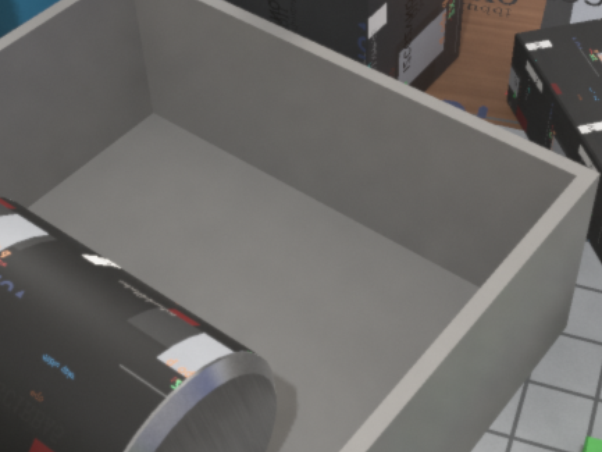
Is point (84, 397) farther from the camera than point (566, 431), or is it the other way around? Tell me briefly. Point (566, 431), by depth.
how far is point (430, 173) from point (92, 181) in real life
Tell me briefly. Around 143 millimetres.
How much distance separates the camera from point (385, 17)? Tell me briefly. Close to 415 millimetres.
